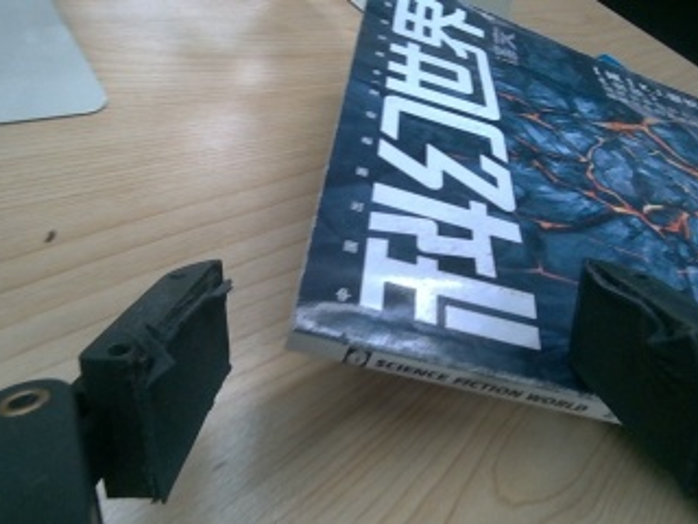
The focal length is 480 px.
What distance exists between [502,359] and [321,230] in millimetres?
46

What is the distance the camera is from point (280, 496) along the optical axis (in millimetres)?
119

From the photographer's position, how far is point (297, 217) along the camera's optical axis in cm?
18.0

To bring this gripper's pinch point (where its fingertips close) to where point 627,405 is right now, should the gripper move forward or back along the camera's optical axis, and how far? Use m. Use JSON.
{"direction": "back", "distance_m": 0.038}

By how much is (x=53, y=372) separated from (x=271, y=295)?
0.208 feet

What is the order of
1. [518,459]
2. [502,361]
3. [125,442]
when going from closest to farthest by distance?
[125,442] → [502,361] → [518,459]

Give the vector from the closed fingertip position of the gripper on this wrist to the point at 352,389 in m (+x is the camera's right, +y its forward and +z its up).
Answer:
(-0.009, 0.029, -0.031)

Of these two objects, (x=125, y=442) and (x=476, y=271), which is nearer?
(x=125, y=442)

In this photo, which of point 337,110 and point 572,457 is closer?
point 572,457

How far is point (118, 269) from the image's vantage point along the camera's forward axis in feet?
0.476

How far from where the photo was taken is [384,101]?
143 millimetres

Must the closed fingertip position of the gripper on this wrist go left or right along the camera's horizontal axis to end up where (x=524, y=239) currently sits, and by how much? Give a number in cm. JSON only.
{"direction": "right", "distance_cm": 3.1}

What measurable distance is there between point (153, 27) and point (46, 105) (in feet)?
0.263

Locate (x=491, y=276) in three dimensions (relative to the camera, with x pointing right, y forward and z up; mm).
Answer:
(29, 97, -3)

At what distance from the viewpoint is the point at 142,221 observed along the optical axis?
158 millimetres

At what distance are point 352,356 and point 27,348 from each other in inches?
3.57

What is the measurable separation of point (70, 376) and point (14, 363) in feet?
0.047

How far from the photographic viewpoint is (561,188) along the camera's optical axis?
0.451ft

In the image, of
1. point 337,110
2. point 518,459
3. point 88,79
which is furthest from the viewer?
point 337,110

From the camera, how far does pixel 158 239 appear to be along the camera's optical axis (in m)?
0.156

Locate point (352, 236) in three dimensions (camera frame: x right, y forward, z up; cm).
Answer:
(0.1, 10.7, 0.6)

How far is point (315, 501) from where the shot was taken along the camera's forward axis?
12.0cm

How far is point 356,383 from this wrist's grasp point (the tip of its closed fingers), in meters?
0.043

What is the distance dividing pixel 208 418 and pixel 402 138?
3.59 inches

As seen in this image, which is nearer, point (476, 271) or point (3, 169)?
point (476, 271)

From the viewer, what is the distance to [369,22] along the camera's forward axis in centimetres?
18.0

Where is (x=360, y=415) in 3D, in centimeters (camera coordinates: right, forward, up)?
(0.4, 13.8, -4.5)
